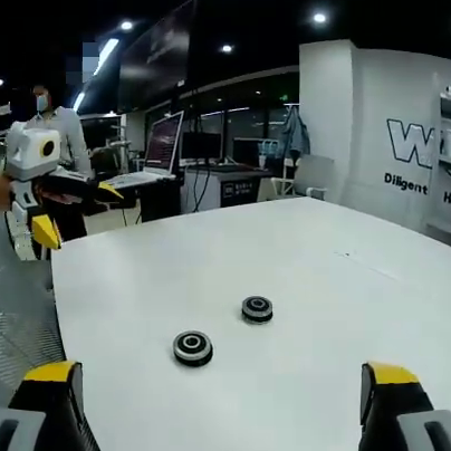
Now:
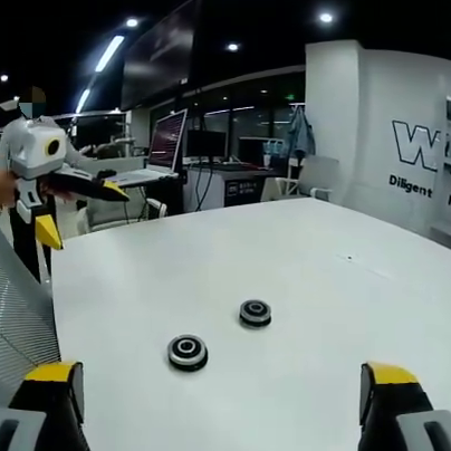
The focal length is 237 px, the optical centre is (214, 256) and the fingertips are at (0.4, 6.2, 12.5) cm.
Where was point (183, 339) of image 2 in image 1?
[188, 335]
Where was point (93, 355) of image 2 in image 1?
[95, 354]
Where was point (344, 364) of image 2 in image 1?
[344, 361]
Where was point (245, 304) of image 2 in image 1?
[246, 300]
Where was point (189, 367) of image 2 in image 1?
[194, 362]
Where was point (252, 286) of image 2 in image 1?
[252, 283]
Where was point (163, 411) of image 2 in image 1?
[170, 406]
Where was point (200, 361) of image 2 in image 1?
[205, 356]
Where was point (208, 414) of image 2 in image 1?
[214, 408]
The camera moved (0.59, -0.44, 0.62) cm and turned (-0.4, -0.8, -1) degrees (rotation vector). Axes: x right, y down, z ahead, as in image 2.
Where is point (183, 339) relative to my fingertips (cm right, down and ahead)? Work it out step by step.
Same point in image 1: (188, 335)
Lens distortion: small
Without the rotation = (188, 335) rotated by (0.4, 0.8, 1) degrees = (190, 333)
Shift in x = 190 - 183 = 7 px, too small to triangulate
Depth by eye ~ 24.9 cm
Right of the camera ~ -3.4 cm
Down from the camera ~ 9.3 cm
From the fingertips = (right, down, depth) - fingertips = (-3.4, 9.3, 24.9) - (0.4, 6.2, 12.5) = (-3.8, 3.1, 12.4) cm
Between the fingers? no
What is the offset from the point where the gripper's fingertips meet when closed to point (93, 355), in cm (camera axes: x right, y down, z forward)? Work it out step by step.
Same point in image 1: (95, 354)
Lens distortion: too large to triangulate
Depth by eye ~ 23.4 cm
Right of the camera ~ -14.2 cm
Down from the camera ~ 11.7 cm
From the fingertips = (right, down, depth) - fingertips = (-14.2, 11.7, 23.4) - (0.4, 6.2, 12.5) = (-14.6, 5.5, 10.9) cm
Between the fingers? no
